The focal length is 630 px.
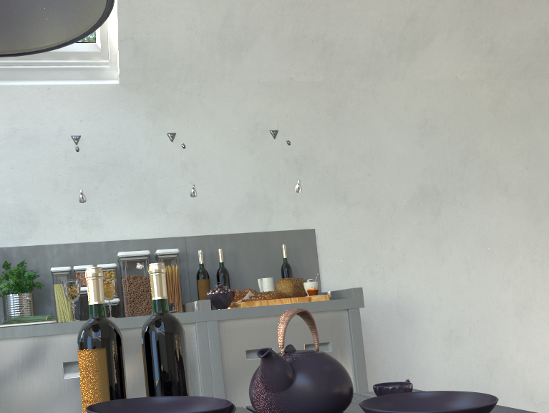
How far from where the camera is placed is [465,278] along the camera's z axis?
3929 millimetres

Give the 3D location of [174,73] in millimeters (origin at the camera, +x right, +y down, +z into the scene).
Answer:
(-559, -745, 3605)

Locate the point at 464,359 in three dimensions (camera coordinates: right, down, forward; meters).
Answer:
(1.14, 0.93, 3.83)

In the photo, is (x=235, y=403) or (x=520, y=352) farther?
(x=520, y=352)

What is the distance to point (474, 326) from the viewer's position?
3.89 metres

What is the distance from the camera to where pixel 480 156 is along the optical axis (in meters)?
4.11

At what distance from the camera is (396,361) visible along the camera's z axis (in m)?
3.70

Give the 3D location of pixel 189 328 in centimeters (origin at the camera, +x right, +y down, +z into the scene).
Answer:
(-40, 57, 286)

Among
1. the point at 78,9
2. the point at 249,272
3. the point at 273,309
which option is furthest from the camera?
the point at 249,272

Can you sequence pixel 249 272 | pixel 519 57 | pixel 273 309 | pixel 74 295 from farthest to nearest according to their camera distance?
pixel 519 57
pixel 249 272
pixel 273 309
pixel 74 295

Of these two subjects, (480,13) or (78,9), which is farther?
(480,13)

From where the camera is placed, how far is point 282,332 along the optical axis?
1211 millimetres

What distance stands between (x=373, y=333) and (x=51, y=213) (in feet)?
6.41

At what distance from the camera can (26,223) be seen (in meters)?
3.25

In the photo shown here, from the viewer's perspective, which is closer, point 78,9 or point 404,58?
point 78,9

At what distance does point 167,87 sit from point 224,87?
13.0 inches

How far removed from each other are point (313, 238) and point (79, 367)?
2.58 metres

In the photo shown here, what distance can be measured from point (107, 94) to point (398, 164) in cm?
177

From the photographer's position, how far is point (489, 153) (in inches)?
163

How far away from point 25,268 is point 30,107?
91 cm

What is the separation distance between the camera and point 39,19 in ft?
3.66

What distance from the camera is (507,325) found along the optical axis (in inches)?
156

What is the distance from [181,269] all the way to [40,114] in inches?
44.6
